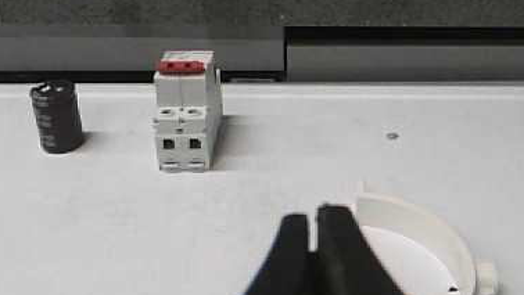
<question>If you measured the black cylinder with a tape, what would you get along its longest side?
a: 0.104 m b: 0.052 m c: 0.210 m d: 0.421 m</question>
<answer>b</answer>
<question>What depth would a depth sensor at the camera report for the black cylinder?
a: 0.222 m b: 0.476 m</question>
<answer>b</answer>
